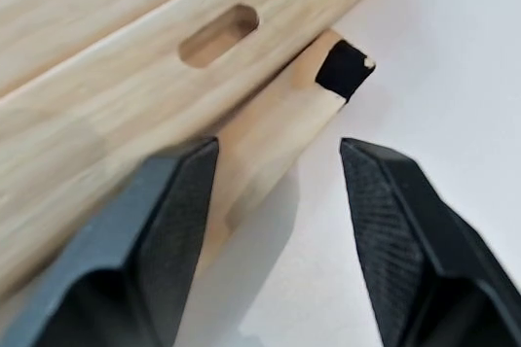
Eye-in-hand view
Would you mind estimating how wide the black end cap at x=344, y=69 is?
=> about 1.6 cm
